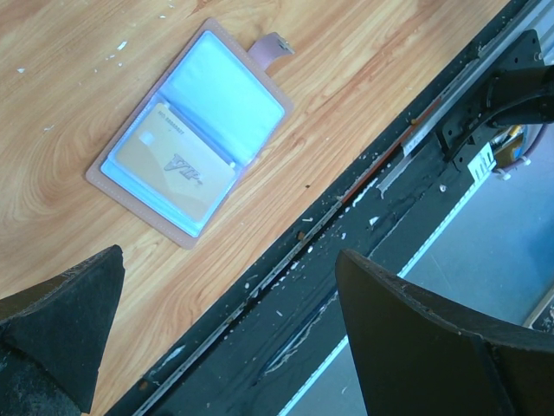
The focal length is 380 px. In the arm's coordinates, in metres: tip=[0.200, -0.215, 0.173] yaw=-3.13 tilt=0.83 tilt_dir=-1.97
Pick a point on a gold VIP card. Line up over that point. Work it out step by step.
Gold VIP card: pixel (163, 153)
Going straight down, the gripper lands at: (148, 205)
Error right in the picture ≈ 0.011 m
Error up in the picture ≈ 0.040 m
Picture right, in the arm's axes = (cos(yaw), sin(yaw)) = (cos(-3.13), sin(-3.13)) = (-1.000, -0.012)
Picture up, in the arm's axes = (-sin(yaw), cos(yaw)) = (0.012, -1.000)
Move = error right × picture right + error up × picture up = 0.011 × (-1.000, -0.012) + 0.040 × (0.012, -1.000) = (-0.011, -0.040) m
Goal = tip + move = (0.200, -0.215) + (-0.011, -0.040) = (0.189, -0.255) m
Distance to move = √((-0.011)² + (-0.040)²) = 0.041 m
Already lined up (within 0.02 m)? 0.041 ≥ 0.02, so no
